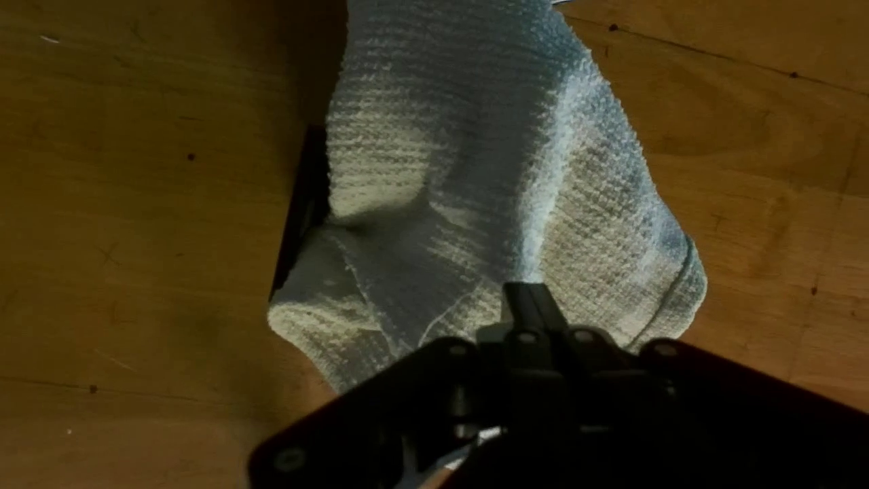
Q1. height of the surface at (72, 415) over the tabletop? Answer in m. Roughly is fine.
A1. Its height is 0.00 meters.

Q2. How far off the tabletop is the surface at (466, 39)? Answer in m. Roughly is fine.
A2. Its height is 0.14 meters.

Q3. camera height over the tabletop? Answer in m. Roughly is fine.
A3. The camera is at 0.34 meters.

